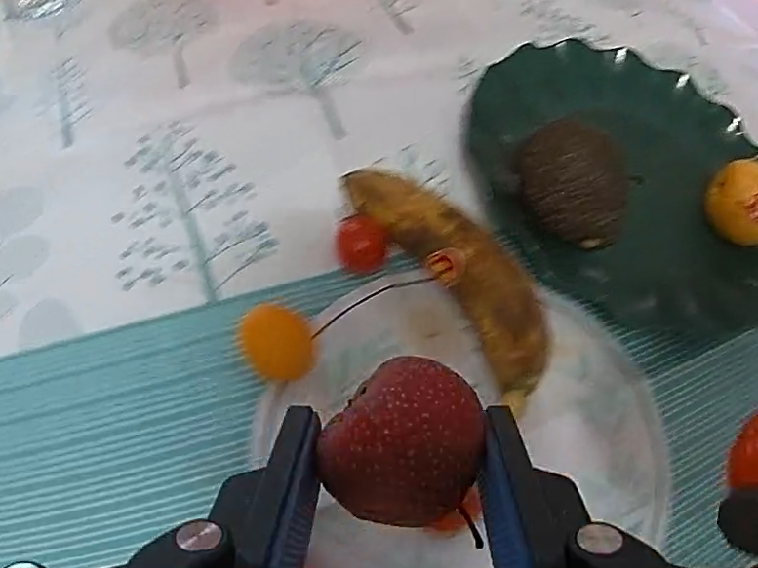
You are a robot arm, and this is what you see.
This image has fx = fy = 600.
Okay, so there's the dark red speckled strawberry-like fruit near x=400, y=456. Is the dark green scalloped plate near x=665, y=276 farther from the camera than that, or closer? Answer: Farther.
Imagine someone sliding the dark red speckled strawberry-like fruit near x=400, y=456 over to the dark green scalloped plate near x=665, y=276. Right or left, in the image? Answer: Right.
Given a 5.8 centimetres finger opening, is the dark red speckled strawberry-like fruit near x=400, y=456 narrow enough? Yes or no? Answer: Yes.
On screen, must the dark green scalloped plate near x=665, y=276 move down or up to reach the dark red speckled strawberry-like fruit near x=400, y=456? Answer: Down.
